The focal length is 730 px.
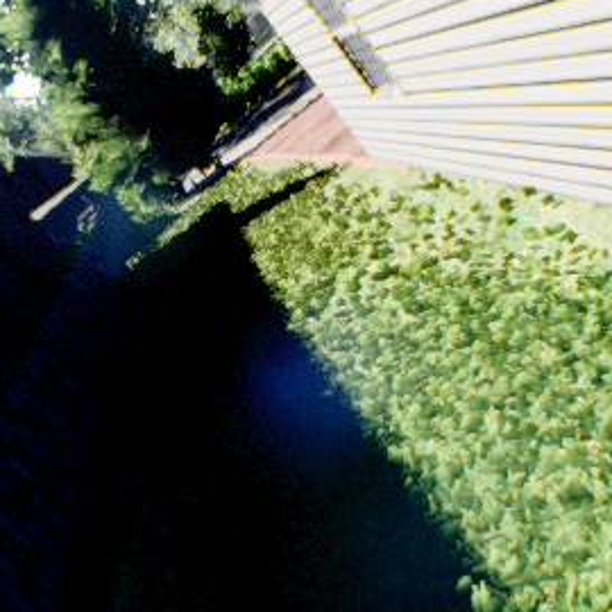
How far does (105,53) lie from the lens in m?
24.4

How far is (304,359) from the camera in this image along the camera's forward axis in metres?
5.68

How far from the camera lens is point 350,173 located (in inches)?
419

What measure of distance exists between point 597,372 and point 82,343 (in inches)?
301

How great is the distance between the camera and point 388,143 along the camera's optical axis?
8.81 metres

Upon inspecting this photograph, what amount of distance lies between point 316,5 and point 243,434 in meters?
4.61

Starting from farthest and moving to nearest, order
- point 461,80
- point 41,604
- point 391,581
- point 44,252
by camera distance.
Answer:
point 44,252 → point 461,80 → point 41,604 → point 391,581

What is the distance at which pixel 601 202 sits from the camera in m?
5.16

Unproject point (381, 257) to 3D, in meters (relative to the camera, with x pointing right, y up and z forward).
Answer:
(0.65, 0.45, 6.68)

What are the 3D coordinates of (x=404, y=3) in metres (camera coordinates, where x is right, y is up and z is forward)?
(0.70, 2.24, 5.41)

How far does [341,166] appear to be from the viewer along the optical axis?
11467 millimetres

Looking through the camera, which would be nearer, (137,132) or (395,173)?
(395,173)

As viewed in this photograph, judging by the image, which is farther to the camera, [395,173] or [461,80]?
[395,173]

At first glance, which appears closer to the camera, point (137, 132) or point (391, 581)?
point (391, 581)

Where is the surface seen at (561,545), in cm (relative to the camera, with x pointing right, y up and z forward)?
(101, -96, 313)

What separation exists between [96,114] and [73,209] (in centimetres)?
3015

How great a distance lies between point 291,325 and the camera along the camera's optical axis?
6309mm

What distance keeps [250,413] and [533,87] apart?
300cm

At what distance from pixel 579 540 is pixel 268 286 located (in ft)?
17.1

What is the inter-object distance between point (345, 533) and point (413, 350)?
1547 millimetres

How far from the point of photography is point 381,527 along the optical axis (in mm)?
3782

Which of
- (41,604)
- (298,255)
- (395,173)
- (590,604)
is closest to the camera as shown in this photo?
(590,604)

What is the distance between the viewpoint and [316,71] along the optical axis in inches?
363
